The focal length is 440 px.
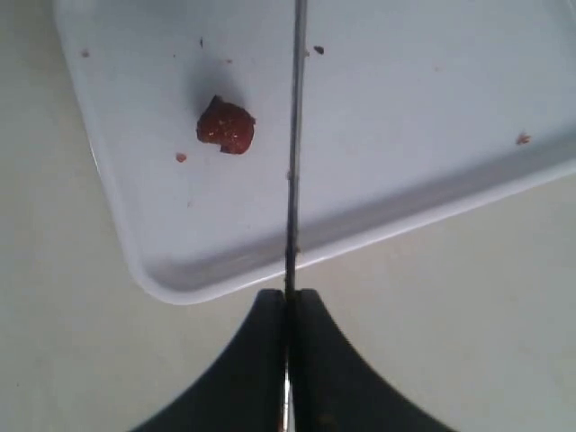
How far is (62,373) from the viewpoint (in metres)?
0.216

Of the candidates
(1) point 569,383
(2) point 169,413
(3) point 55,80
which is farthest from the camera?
(3) point 55,80

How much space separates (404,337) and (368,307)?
0.021 metres

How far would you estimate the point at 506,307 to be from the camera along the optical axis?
0.694 feet

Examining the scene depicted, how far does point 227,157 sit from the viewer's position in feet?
0.746

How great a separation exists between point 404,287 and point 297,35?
0.460ft

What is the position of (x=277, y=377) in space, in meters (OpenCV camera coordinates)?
(-0.002, 0.031, 0.078)

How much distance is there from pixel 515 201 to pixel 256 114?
13.6 cm

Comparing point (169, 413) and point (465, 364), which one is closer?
point (169, 413)

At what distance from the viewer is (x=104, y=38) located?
24.0cm

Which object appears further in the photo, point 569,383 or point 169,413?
point 569,383

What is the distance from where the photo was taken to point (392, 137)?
0.738ft

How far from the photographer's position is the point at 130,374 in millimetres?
215

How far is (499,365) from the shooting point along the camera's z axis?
0.682 ft

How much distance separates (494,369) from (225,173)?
15.9cm

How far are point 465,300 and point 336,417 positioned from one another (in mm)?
169

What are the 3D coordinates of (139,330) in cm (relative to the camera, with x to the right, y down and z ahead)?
(-7.1, 6.4, 21.8)

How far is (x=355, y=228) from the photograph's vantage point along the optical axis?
21.7 cm

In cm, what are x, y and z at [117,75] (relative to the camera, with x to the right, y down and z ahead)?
(-8.9, -6.6, 23.6)

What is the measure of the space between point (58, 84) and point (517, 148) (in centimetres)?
23.9

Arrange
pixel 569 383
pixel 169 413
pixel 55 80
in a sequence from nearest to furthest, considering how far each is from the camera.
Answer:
pixel 169 413, pixel 569 383, pixel 55 80

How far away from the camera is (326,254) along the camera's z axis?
212 millimetres

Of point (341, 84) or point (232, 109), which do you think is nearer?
point (232, 109)
